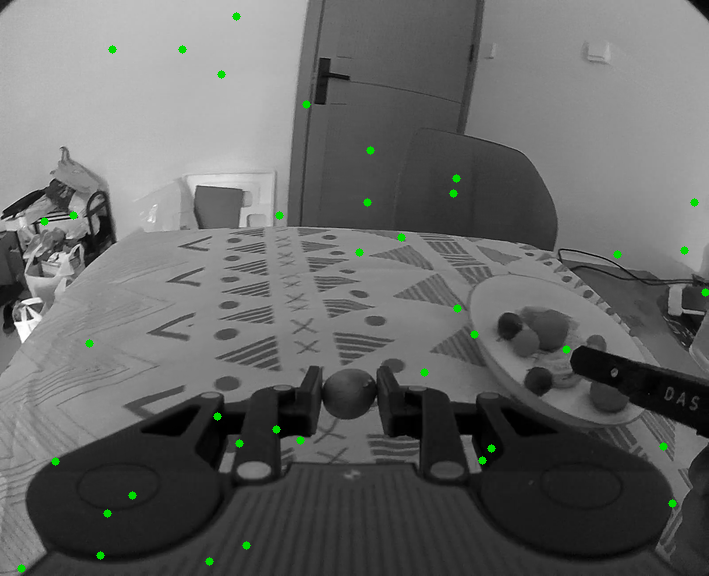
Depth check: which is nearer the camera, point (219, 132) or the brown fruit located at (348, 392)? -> the brown fruit located at (348, 392)
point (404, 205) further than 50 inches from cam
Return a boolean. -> false
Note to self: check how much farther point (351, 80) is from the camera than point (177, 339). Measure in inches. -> 42.8 inches
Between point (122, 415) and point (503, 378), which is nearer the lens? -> point (122, 415)
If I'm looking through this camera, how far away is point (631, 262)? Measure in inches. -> 28.1 inches
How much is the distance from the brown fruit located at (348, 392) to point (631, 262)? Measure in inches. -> 40.3 inches
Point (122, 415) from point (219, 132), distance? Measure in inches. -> 60.7 inches
